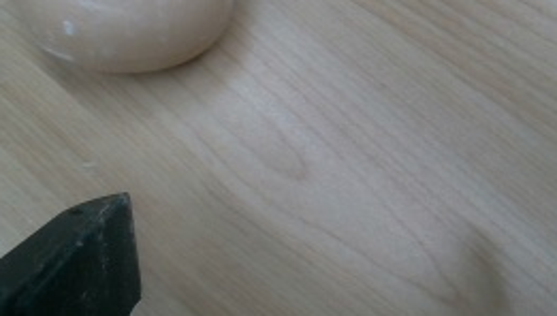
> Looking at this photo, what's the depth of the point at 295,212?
11.5 centimetres.
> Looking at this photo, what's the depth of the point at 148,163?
12.0 centimetres.
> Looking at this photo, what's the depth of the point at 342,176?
11.7 centimetres.
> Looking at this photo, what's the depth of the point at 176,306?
10.9 centimetres.
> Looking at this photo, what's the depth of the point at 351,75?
12.5 centimetres.
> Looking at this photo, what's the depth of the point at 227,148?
12.0 centimetres.
